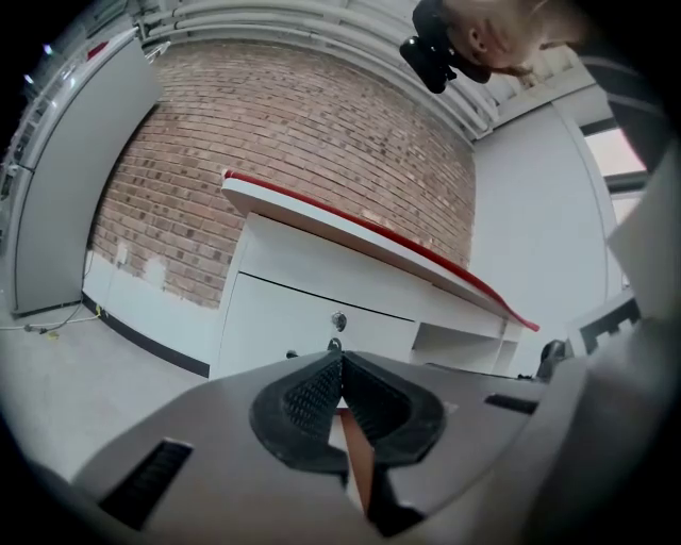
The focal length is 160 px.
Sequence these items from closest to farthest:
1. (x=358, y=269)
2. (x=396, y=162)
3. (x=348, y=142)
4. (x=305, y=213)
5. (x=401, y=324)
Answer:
(x=305, y=213)
(x=358, y=269)
(x=401, y=324)
(x=348, y=142)
(x=396, y=162)

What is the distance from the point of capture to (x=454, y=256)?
109.6 centimetres

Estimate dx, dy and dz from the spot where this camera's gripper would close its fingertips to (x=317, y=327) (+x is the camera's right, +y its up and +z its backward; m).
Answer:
(-0.039, -0.024, -0.109)

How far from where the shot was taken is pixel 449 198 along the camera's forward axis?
1.07 metres

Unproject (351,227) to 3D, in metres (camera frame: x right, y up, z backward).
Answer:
(0.013, 0.048, -0.163)

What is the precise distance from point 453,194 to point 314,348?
1.52m

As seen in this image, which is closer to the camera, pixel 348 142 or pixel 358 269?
pixel 358 269

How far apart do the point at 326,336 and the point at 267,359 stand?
0.09 metres

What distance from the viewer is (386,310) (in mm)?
251

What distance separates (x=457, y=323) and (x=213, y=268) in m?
0.94

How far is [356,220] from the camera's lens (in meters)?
0.17

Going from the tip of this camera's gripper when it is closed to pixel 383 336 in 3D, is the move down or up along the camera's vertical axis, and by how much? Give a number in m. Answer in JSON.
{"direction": "down", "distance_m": 0.054}

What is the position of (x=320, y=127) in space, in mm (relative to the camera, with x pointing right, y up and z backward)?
(-108, 859, -749)

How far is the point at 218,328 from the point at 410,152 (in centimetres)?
138.3

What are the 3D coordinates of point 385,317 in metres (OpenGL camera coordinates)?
(0.076, -0.074, -0.251)

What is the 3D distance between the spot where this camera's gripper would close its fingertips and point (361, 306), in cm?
13.0

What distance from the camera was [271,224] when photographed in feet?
0.64

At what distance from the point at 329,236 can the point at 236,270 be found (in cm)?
12.8

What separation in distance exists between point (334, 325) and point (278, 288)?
0.10m

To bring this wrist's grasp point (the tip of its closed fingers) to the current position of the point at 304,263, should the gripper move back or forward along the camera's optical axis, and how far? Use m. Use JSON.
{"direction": "forward", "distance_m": 0.100}

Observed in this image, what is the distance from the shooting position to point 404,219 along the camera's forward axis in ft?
3.06

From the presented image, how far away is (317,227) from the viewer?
6.97 inches

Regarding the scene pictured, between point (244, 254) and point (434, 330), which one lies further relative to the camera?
point (434, 330)

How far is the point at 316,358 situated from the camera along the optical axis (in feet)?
0.31

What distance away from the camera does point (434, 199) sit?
3.326 feet

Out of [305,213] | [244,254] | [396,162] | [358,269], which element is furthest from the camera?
[396,162]

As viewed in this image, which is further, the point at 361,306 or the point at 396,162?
the point at 396,162
